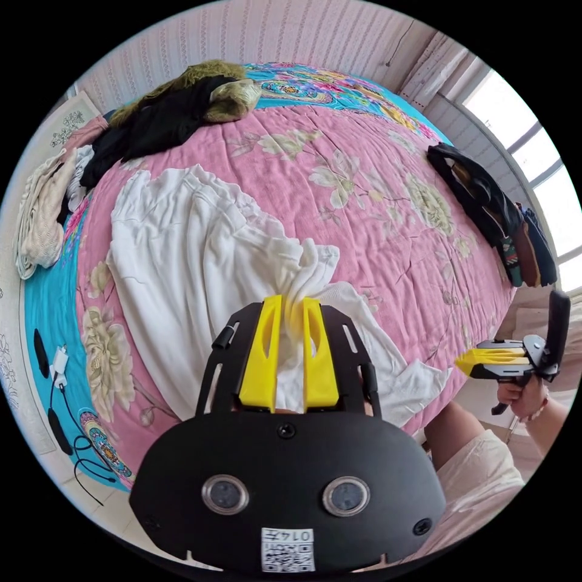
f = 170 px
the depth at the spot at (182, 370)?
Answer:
The spot at (182, 370) sits about 6.4 in away.
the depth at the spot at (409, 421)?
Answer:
The spot at (409, 421) sits about 8.2 in away.
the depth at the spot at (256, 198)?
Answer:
The spot at (256, 198) sits about 8.8 in away.
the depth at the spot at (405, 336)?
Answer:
The spot at (405, 336) sits about 8.6 in away.
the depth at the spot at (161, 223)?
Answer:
The spot at (161, 223) sits about 7.7 in away.
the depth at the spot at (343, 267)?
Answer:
The spot at (343, 267) sits about 8.8 in away.
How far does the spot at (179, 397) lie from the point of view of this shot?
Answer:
The camera is 6.0 in from the spot at (179, 397).
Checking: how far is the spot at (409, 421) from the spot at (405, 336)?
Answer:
Roughly 6.5 in.
